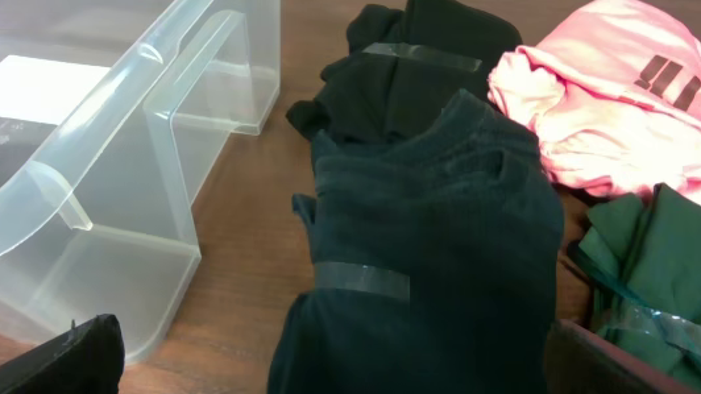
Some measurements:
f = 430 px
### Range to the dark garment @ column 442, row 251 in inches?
approx. 8.2 inches

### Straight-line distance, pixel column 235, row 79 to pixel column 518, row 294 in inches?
approx. 8.0 inches

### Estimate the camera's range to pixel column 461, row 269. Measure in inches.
approx. 8.1 inches

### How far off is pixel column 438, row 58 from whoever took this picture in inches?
approx. 11.6 inches

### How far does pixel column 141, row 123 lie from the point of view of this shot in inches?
approx. 5.9 inches

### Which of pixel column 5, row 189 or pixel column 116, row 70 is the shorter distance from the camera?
pixel column 5, row 189

